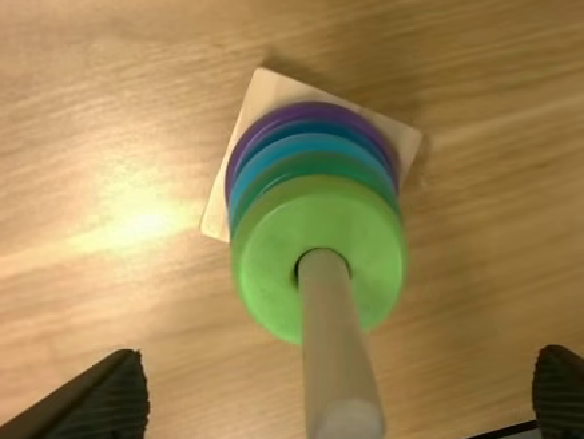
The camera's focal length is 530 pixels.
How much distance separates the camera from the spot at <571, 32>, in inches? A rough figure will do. About 10 in.
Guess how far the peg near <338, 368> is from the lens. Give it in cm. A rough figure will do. About 10 cm.
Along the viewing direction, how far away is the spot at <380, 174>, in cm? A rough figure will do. About 18 cm.
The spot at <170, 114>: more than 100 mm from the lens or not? Yes.
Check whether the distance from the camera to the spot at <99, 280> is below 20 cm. No.
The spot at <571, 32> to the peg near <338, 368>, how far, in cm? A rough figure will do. About 23 cm.
